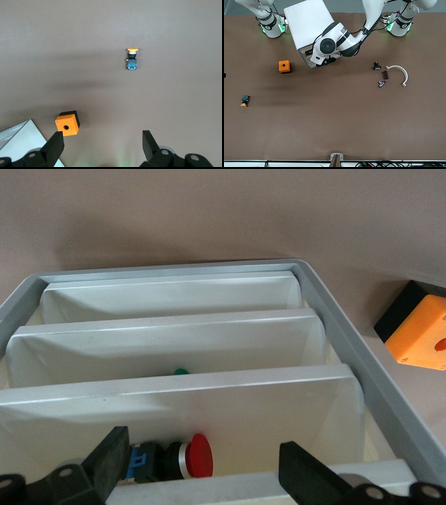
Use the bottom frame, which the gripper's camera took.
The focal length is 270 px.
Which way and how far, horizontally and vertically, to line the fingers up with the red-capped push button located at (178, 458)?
Left by 0.026m / down by 0.033m.
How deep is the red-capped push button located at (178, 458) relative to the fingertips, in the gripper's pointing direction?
About 0.041m.
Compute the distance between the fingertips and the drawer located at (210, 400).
About 0.029m.
